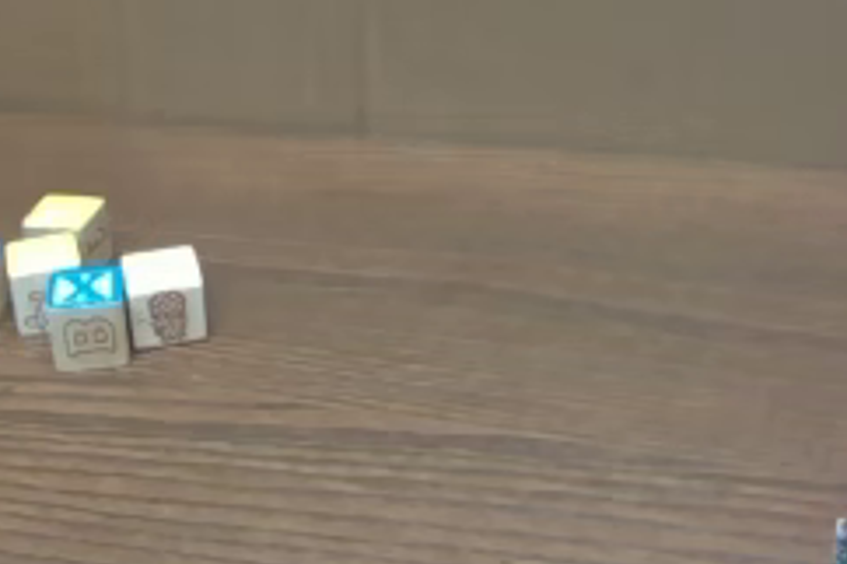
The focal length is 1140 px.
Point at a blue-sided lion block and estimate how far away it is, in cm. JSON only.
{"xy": [85, 299], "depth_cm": 44.9}
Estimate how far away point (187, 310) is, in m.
0.462
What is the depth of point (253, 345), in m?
0.466
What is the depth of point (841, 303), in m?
0.471
